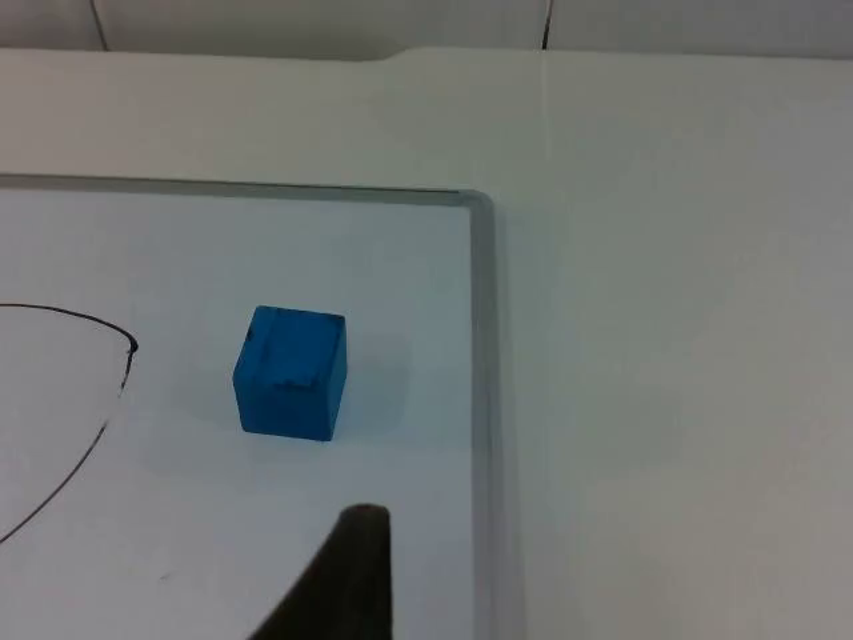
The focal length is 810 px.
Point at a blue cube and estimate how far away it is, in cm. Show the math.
Position in the image: (292, 372)
Endpoints: (282, 435), (297, 309)
Size in pixels = sqrt((297 - 282)^2 + (435 - 309)^2) = 127 px
True size: about 6.9 cm
Distance = focal length * true size / size in pixels = 810 * 6.9 / 127 = 44.0 cm
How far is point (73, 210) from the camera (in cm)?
56.8
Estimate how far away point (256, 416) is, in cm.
43.4
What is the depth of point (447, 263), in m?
0.544
